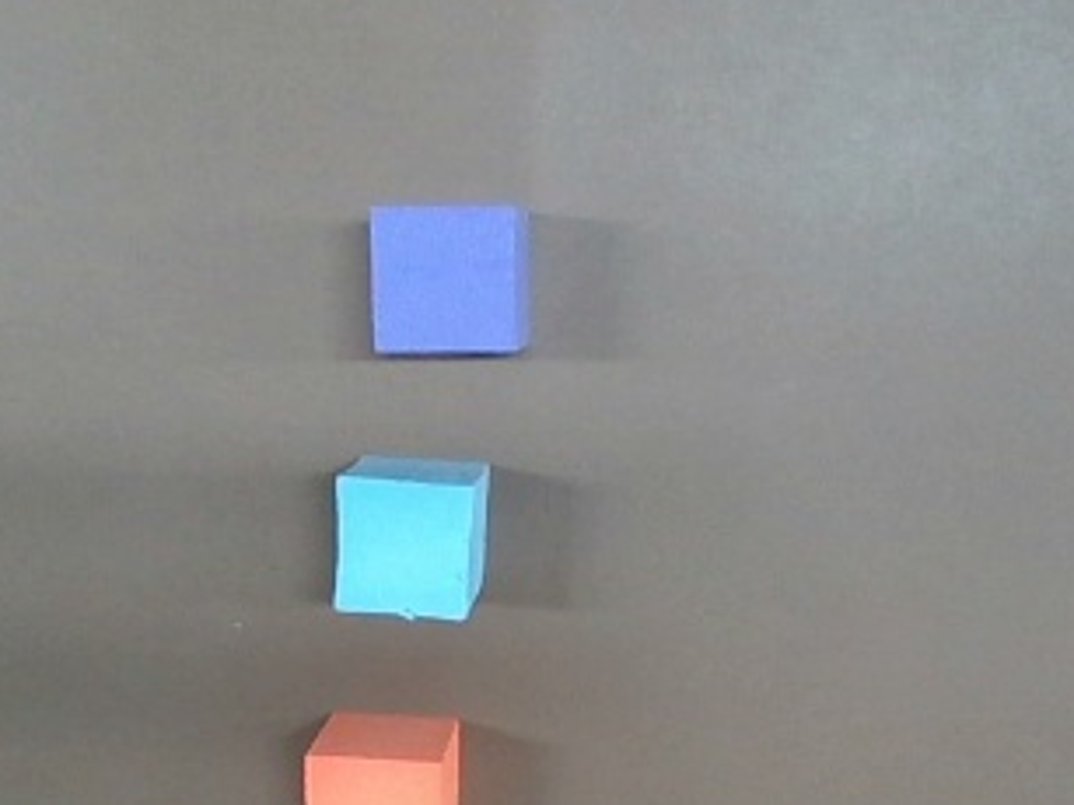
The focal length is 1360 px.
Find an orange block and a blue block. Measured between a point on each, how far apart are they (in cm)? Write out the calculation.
Orange block: pixel (376, 768), depth ≈ 60.1 cm
Blue block: pixel (407, 516), depth ≈ 57.4 cm
Gap across the image ≈ 11.3 cm
Depth gap = 60.1 - 57.4 = 2.7 cm
Distance = √(gap across the image² + depth gap²) = √(11.3² + 2.7²) = 11.6 cm
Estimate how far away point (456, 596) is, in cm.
57.7
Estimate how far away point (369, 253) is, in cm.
61.3
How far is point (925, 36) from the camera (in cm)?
58.3
